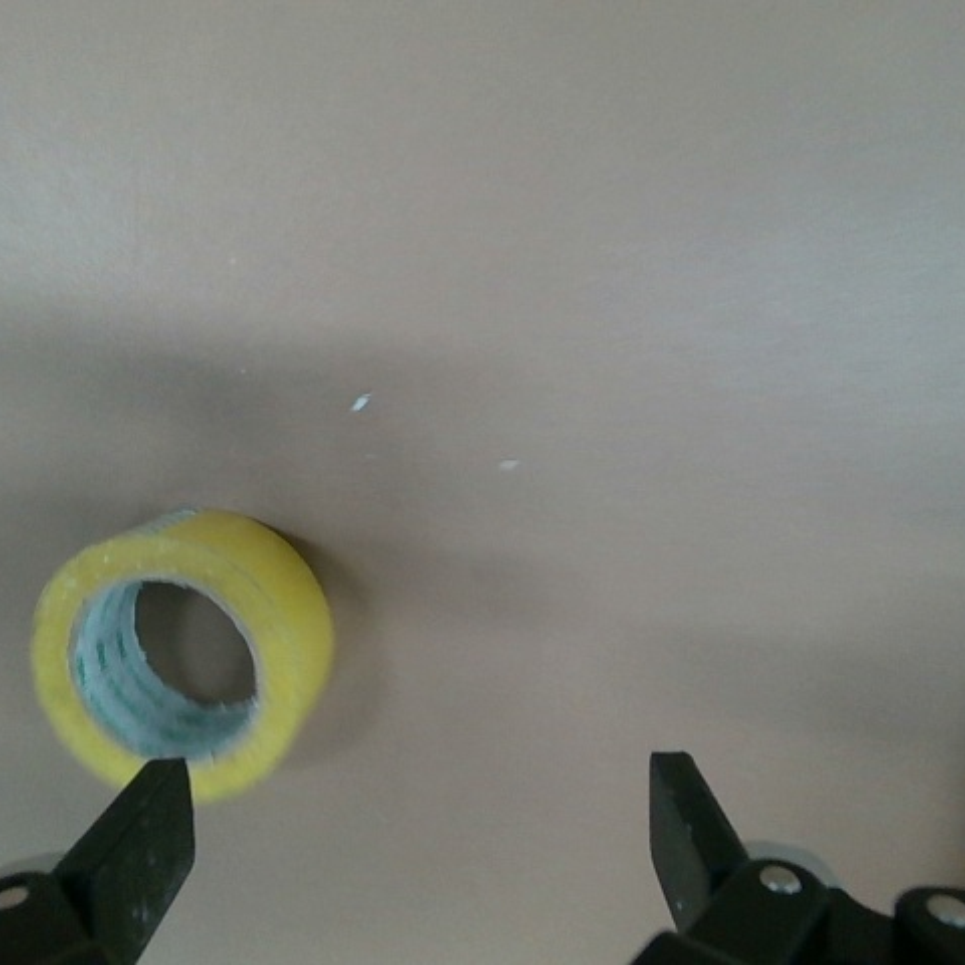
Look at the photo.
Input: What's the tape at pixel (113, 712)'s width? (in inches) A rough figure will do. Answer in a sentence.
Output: The span of the tape at pixel (113, 712) from edge to edge is 5 inches.
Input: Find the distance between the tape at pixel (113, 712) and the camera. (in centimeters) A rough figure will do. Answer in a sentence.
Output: The tape at pixel (113, 712) has a depth from the camera of 32 centimeters.
